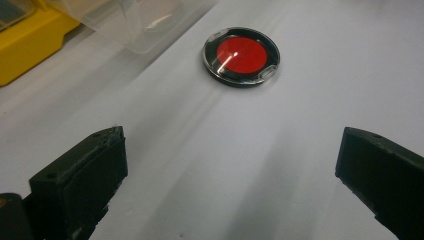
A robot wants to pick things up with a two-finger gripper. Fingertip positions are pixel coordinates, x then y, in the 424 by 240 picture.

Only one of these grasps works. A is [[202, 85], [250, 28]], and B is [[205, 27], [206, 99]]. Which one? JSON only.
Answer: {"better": "A", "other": "slips"}

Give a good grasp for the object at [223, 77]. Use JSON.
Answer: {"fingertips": [[191, 49], [291, 68]]}

